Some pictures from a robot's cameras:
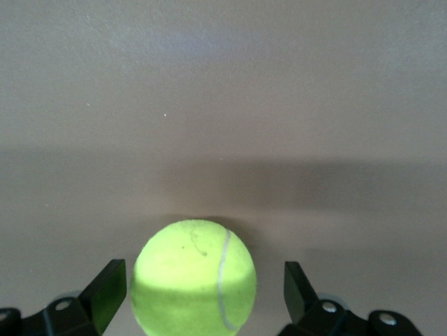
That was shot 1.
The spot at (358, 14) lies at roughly 0.14m from the camera.
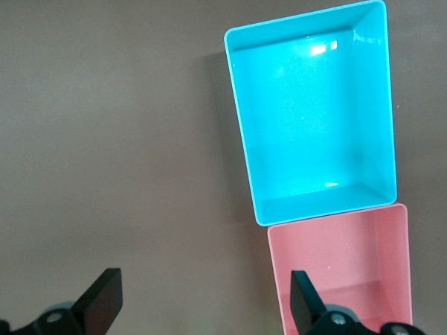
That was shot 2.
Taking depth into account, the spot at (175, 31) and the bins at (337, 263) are 0.57m apart.
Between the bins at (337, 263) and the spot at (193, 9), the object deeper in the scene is the bins at (337, 263).
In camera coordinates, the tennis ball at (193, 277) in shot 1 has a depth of 0.13m.
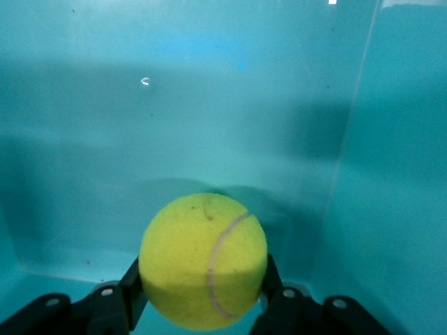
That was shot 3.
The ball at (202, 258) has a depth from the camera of 0.12m.
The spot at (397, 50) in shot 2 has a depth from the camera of 0.52m.
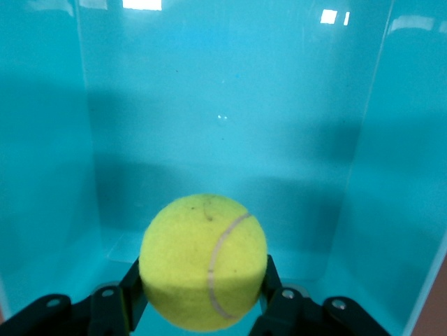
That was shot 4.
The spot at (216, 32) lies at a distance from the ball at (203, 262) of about 0.16m.
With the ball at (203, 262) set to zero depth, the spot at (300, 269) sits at 0.14m.
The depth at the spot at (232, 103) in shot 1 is 0.16m.
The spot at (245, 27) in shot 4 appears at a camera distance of 0.19m.
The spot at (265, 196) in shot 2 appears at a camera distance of 0.58m.
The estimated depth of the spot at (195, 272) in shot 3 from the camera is 0.12m.
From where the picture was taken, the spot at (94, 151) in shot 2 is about 0.57m away.
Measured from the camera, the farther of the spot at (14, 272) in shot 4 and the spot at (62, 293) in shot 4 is the spot at (62, 293) in shot 4.
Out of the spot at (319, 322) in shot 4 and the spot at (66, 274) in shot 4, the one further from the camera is the spot at (66, 274) in shot 4.
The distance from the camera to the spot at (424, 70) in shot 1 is 0.15m.
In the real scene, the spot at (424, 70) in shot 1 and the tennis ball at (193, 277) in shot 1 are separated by 0.17m, point to point.
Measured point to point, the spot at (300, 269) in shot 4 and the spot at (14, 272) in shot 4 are 0.22m apart.
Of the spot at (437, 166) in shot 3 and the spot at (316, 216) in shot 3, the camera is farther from the spot at (316, 216) in shot 3.
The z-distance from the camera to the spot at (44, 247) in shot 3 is 0.20m.
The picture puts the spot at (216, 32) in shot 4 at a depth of 0.19m.
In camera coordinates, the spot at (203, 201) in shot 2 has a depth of 0.59m.
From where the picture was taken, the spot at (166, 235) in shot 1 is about 0.15m away.
